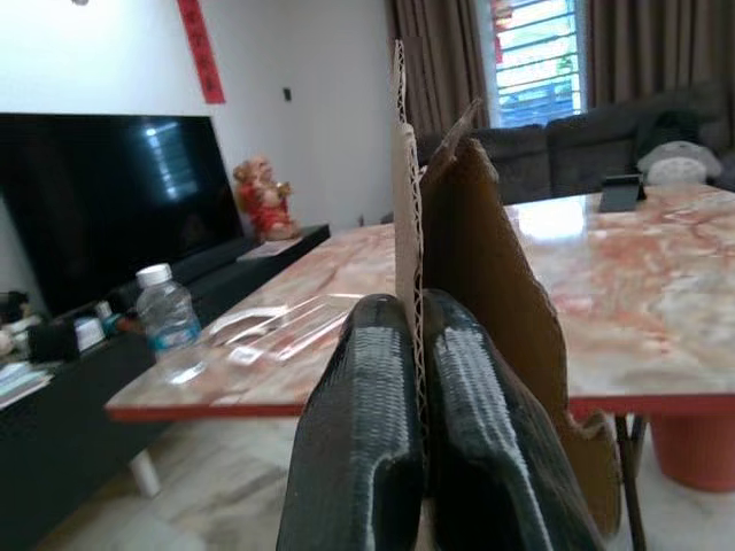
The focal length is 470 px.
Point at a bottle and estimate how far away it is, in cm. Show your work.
Location: (164, 309)
Endpoints: (150, 266), (191, 378)
Size in pixels = sqrt((191 - 150)^2 + (378 - 266)^2) = 119 px
Real size ≈ 13.3 cm
Depth = focal length * real size / size in pixels = 470 * 13.3 / 119 = 52.5 cm
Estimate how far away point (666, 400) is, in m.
0.34
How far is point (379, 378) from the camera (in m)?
0.06
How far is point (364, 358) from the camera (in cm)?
6.5
